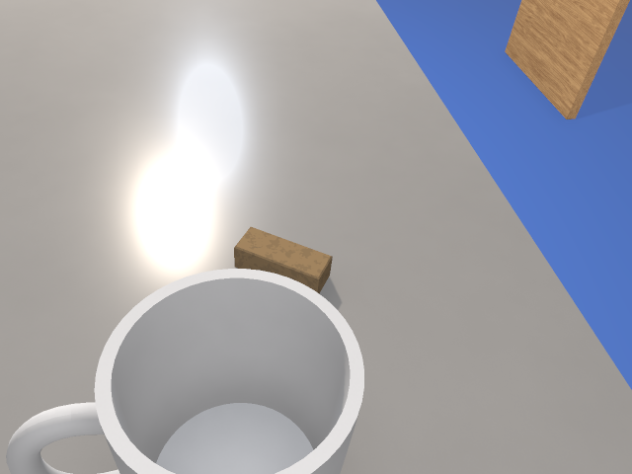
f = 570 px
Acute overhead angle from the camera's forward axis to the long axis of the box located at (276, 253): 71°
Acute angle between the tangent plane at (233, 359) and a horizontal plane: 88°
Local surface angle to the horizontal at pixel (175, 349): 89°
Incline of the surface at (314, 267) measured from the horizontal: 0°
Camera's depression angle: 44°
